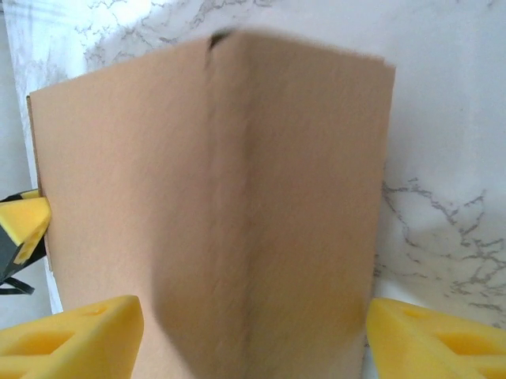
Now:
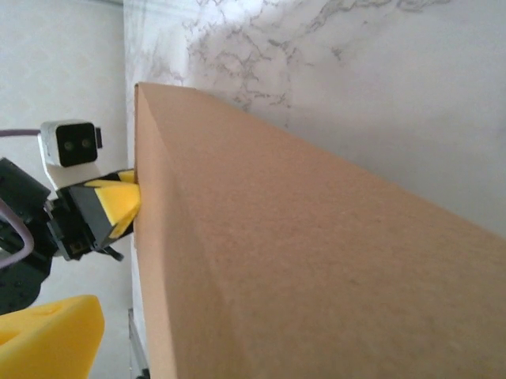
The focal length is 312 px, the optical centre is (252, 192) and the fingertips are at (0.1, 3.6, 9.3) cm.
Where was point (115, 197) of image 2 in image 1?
[20, 213]
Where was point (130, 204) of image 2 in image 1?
[38, 217]
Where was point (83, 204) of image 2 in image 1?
out of view
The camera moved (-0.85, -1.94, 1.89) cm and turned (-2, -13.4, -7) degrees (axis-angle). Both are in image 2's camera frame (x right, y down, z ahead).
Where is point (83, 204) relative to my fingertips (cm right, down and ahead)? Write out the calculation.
In image 1: out of view, so can't triangulate
Depth ≈ 26.8 cm
Right of the camera ≈ -14.7 cm
Down from the camera ≈ 1.1 cm
From the fingertips = (right, down, depth) − fingertips = (-14.7, 1.1, 26.8) − (0.1, 3.6, 9.3) = (-14.8, -2.5, 17.5) cm
Between the fingers? no
